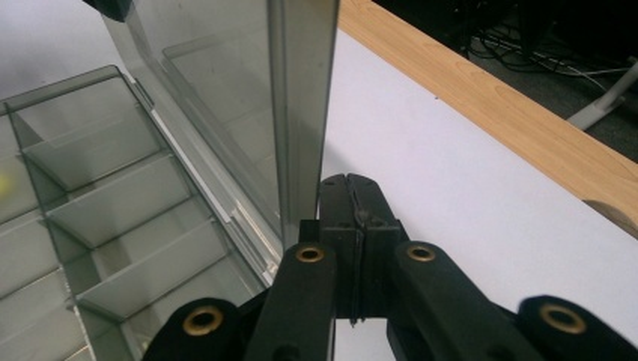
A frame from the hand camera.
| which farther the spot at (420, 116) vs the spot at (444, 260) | the spot at (420, 116) |
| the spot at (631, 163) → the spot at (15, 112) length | 452 mm |
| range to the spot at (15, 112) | 198 mm |
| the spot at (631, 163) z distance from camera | 271 mm |
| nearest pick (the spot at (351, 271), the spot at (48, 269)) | the spot at (351, 271) |
